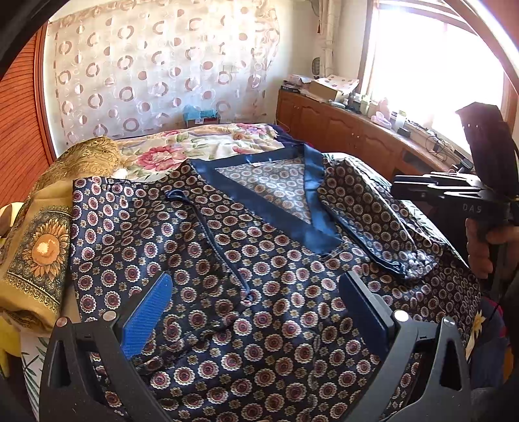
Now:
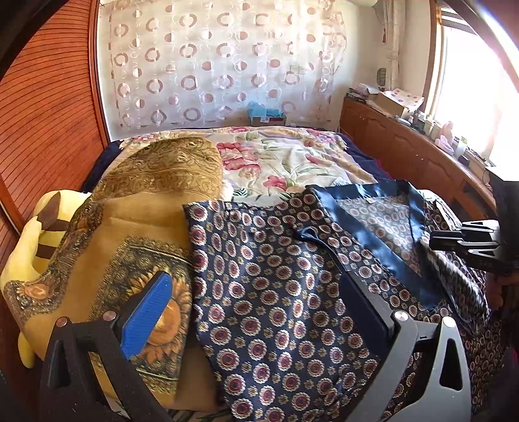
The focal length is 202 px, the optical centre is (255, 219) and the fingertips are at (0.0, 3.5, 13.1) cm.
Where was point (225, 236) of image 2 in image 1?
[102, 200]
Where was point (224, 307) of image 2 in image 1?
[96, 250]
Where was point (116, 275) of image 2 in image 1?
[30, 228]
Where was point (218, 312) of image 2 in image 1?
[90, 253]
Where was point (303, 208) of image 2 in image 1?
[180, 178]
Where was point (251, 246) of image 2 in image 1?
[129, 211]
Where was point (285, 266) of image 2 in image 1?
[147, 219]
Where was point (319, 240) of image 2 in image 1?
[185, 198]
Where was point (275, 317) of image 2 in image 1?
[126, 254]
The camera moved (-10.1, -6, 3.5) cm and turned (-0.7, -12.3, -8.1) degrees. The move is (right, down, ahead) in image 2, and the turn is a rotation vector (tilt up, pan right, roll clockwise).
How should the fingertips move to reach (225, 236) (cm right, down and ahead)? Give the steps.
In image 1: (102, 200)
Lens distortion: too large to triangulate
Depth ~ 17.4 cm
Right of the camera = (x - centre x) * depth / focal length = (225 - 255) * 17.4 / 202 = -2.6 cm
Down from the camera = (y - centre y) * depth / focal length = (236 - 219) * 17.4 / 202 = 1.5 cm
From the fingertips = (right, down, depth) - fingertips = (-2.6, 1.5, 17.4) - (0.0, 3.5, 13.1) = (-2.6, -2.0, 4.3) cm
Between the fingers? no
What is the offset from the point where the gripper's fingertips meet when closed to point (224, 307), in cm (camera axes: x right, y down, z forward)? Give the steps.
In image 1: (96, 250)
Lens distortion: significant, but it mostly cancels in the depth
Corrected for the turn = (96, 250) rotated by (0.7, 12.3, 8.1) degrees = (155, 227)
Parallax in y = 227 - 307 = -80 px
Pixels from centre = 227 - 219 = 8 px
Depth = (focal length * move down - pixels from centre * move ahead) / parallax = (202 * (-6) - 8 * 3.5) / (-80) = (-1212 - 28) / (-80) = -1240 / (-80) = 15.5 cm
Right of the camera ~ -2.5 cm
Down from the camera ~ 7.3 cm
From the fingertips = (right, down, depth) - fingertips = (-2.5, 7.3, 15.5) - (0.0, 3.5, 13.1) = (-2.5, 3.8, 2.4) cm
Between the fingers? no
